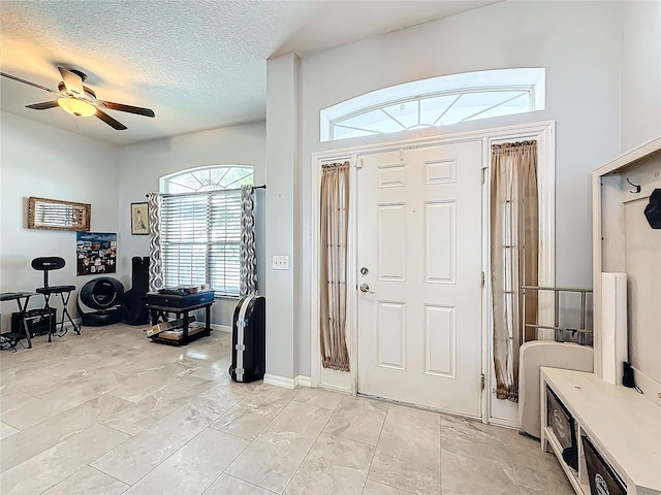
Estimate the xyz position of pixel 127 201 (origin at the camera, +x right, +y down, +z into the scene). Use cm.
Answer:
(-377, -85, 523)

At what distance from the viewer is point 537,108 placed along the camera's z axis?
6.77 feet

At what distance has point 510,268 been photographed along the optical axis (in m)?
2.03

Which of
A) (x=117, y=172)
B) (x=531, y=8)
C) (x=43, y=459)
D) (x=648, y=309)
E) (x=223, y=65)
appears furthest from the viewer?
(x=117, y=172)

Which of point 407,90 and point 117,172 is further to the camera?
point 117,172

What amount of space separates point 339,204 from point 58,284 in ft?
16.0

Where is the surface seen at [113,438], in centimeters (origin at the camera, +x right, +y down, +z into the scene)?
(-146, 129, 190)

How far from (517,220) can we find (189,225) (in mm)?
4591

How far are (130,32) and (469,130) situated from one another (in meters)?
2.90

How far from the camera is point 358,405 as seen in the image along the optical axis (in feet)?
7.66

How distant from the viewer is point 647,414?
1282 millimetres

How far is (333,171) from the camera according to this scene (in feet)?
8.45

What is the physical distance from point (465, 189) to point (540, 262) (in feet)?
2.40

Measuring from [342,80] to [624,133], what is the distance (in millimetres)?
2080

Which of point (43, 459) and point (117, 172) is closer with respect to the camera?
point (43, 459)

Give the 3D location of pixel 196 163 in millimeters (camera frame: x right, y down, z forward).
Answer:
(-2217, -1395, 4672)

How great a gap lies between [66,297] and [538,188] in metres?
6.42

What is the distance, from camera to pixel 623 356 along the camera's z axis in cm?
153

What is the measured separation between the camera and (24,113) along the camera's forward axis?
3992 millimetres

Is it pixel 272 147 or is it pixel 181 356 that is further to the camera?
pixel 181 356

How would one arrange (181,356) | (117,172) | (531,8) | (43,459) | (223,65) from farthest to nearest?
1. (117,172)
2. (181,356)
3. (223,65)
4. (531,8)
5. (43,459)

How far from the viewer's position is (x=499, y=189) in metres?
2.05

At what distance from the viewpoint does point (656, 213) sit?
1.31 metres
